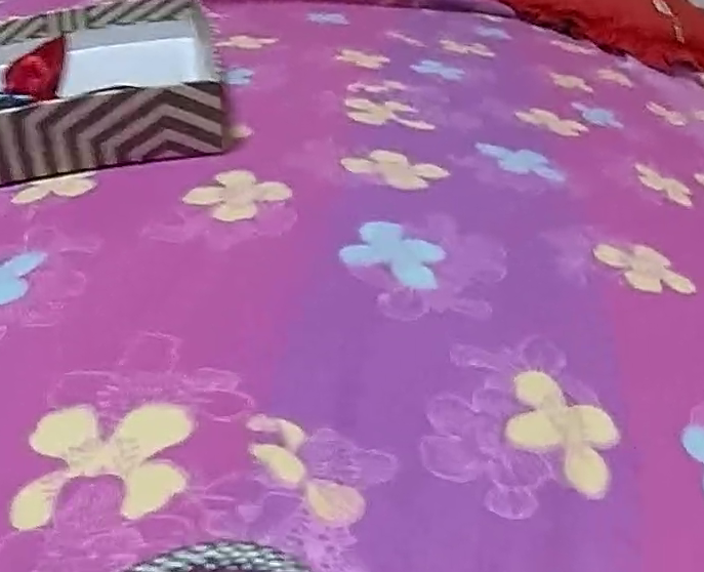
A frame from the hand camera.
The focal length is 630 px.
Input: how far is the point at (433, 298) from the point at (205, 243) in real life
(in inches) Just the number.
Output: 3.2
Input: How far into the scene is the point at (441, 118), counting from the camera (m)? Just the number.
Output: 0.344
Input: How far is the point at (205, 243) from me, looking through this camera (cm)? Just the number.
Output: 22.2
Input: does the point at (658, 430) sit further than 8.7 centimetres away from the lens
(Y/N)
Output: Y
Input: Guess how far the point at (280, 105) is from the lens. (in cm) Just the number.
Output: 33.8
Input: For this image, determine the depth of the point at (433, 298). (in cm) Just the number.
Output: 20.7
